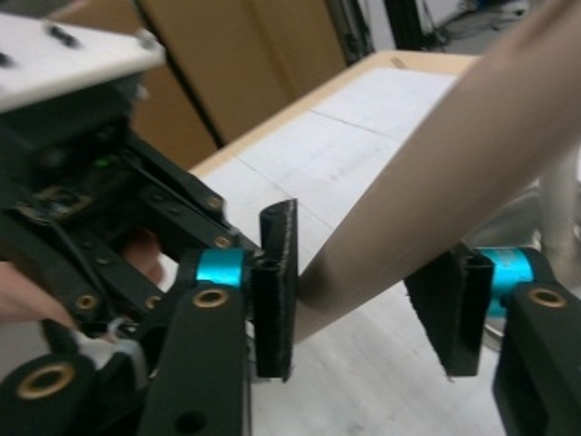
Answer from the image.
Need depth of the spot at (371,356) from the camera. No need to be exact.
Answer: About 242 millimetres
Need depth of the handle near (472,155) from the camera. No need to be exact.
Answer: About 64 millimetres
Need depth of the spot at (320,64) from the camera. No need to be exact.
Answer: About 1970 millimetres
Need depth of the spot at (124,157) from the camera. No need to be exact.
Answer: About 177 millimetres
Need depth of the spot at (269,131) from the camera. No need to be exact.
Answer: About 615 millimetres
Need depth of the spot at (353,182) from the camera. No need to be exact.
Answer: About 392 millimetres
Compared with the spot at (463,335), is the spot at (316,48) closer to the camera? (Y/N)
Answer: N
